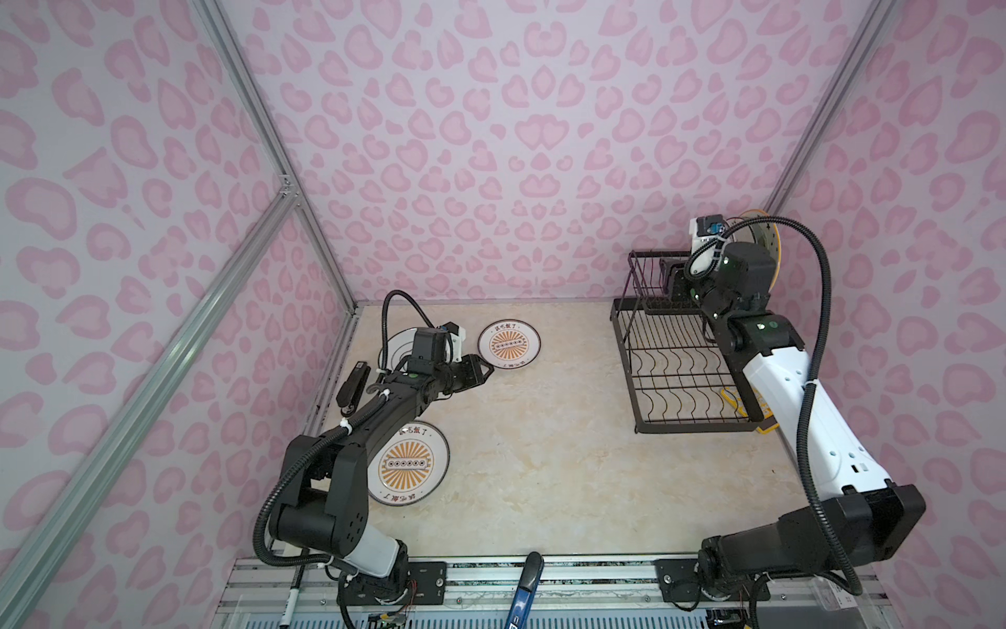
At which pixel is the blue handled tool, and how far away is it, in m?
(517, 617), 0.680 m
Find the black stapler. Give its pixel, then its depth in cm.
(361, 371), 104.6 cm
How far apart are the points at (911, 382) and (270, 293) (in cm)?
129.2
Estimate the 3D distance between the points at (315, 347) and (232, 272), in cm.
38.1
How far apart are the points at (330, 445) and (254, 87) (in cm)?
76.9
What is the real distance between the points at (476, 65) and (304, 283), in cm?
67.3
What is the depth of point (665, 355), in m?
1.069
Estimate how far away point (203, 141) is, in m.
0.709
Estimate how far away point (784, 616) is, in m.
0.720
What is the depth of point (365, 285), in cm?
122.7
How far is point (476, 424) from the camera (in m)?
0.989
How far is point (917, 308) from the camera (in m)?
0.674
